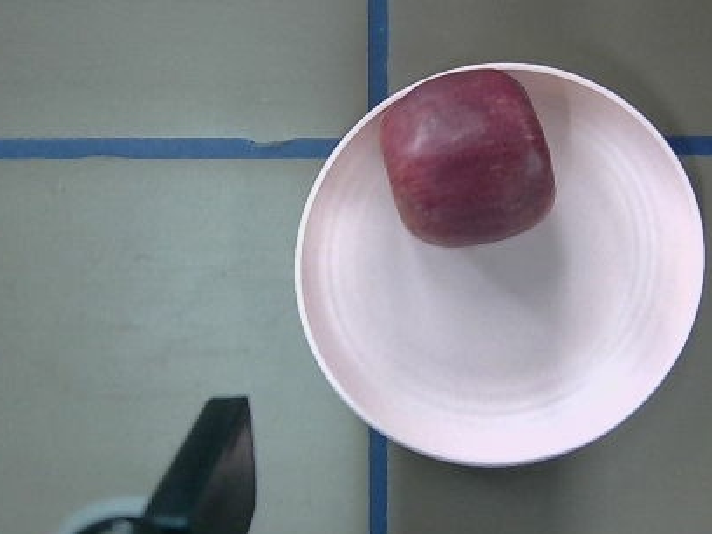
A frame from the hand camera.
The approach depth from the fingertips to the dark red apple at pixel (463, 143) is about 18 centimeters.
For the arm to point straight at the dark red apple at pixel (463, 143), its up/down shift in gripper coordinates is 3 centimeters up.
